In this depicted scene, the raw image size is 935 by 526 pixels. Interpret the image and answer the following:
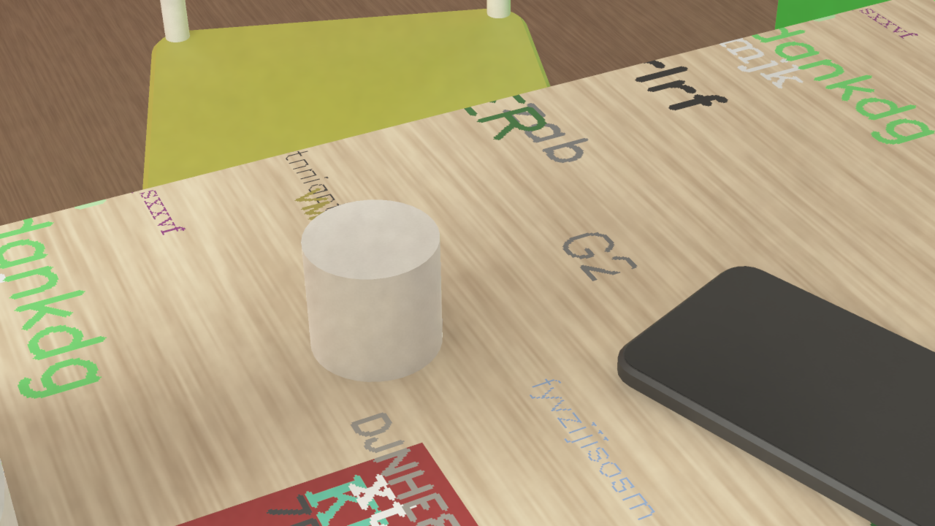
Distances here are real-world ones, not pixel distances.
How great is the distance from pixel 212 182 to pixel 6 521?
0.691ft

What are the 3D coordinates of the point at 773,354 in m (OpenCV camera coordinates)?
(0.099, 0.030, 0.475)

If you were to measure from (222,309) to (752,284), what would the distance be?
7.23 inches

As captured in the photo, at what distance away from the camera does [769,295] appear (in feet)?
1.64

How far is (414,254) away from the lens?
464 millimetres

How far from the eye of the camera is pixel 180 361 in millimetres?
488

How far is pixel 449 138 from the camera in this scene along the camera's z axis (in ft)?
1.97

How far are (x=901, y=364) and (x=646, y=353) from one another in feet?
0.27

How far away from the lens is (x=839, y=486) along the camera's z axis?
1.402 ft

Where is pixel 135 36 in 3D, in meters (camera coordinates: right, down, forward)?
(-0.615, -0.420, 2.716)

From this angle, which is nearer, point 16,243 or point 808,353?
point 808,353

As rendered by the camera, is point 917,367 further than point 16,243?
No

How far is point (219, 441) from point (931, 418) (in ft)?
0.72

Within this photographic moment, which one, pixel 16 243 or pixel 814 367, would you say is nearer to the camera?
pixel 814 367

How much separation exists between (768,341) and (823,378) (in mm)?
24

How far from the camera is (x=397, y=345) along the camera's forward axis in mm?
472

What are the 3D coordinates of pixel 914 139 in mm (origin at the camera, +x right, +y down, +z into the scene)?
(182, -50, 598)

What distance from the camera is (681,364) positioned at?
1.547 feet

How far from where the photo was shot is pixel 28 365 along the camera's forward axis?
1.598 ft

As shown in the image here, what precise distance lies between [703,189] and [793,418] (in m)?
0.14

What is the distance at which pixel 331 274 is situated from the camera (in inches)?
17.98
